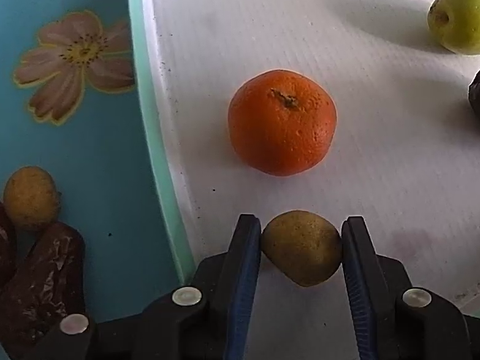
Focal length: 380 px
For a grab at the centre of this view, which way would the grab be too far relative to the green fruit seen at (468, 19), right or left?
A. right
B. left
B.
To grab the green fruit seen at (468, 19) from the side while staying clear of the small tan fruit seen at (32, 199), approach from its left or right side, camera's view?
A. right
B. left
A.
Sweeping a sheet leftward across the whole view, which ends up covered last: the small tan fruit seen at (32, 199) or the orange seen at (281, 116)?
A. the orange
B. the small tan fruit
B.
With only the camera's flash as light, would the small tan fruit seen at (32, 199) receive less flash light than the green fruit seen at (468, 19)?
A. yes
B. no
B.
